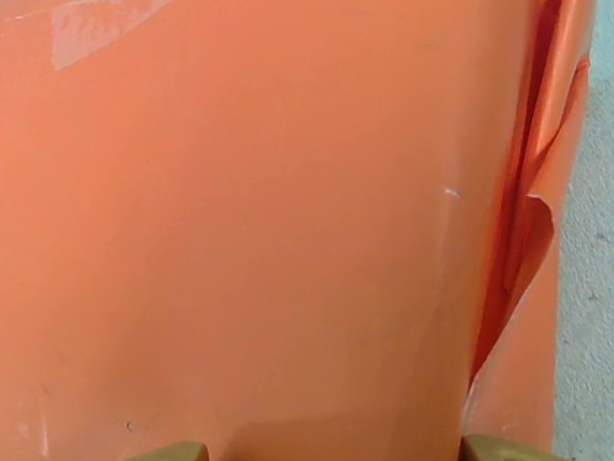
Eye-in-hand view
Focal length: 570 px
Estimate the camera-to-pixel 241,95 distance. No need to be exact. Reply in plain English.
Pixel 241,95 lies at roughly 11 centimetres from the camera.
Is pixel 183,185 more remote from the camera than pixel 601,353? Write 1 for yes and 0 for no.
0
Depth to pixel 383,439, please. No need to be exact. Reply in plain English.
Pixel 383,439 is at a depth of 8 centimetres.
